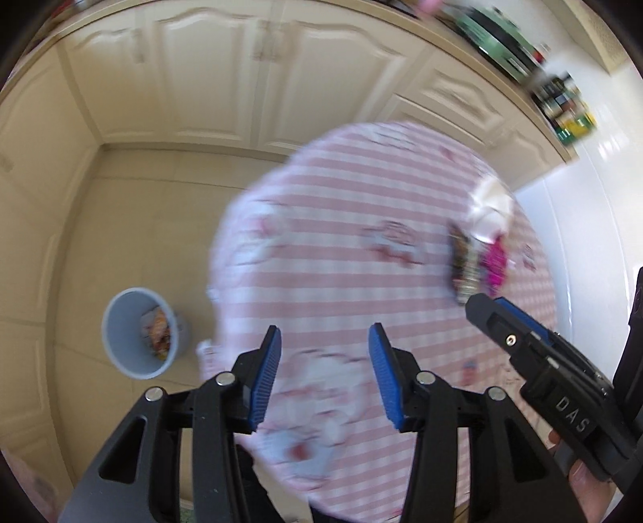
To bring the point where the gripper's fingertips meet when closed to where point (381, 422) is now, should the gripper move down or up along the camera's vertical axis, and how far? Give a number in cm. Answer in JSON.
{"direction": "down", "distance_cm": 10.6}

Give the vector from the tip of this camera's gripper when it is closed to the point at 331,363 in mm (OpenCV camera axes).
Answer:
(6, 43, 63)

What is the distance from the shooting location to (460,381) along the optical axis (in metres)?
0.228

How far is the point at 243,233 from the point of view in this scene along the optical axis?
0.682 feet

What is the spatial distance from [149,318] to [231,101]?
793mm

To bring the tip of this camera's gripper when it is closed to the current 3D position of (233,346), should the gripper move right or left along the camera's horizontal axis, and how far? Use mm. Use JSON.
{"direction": "left", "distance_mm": 71}

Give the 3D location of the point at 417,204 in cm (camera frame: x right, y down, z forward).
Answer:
(10.7, -7.3, 26.3)

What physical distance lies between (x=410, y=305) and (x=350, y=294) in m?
0.064

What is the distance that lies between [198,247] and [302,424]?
0.836 metres

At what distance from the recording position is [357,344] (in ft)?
0.671

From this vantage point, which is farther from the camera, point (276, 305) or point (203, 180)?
point (203, 180)

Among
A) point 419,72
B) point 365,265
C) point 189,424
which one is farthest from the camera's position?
point 419,72

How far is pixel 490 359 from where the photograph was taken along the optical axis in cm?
25.0

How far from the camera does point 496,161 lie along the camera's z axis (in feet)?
2.556

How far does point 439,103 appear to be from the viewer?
59.6 centimetres

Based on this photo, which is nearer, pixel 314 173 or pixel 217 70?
pixel 314 173

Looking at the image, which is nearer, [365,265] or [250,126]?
[365,265]

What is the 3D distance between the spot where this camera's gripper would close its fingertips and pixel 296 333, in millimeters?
67

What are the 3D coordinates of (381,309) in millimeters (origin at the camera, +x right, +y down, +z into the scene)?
(52, 37, 219)

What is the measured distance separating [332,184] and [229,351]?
0.179m

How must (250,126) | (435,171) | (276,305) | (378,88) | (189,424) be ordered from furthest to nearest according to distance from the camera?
(250,126) > (378,88) > (435,171) > (276,305) > (189,424)

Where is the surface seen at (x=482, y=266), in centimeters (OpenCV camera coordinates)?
(20.0, -0.3, 26.8)

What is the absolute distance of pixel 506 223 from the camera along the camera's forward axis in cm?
24.5

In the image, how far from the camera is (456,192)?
0.961ft

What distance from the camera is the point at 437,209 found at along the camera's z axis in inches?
10.72

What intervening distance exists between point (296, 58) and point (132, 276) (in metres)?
0.927

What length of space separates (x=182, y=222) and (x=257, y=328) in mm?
860
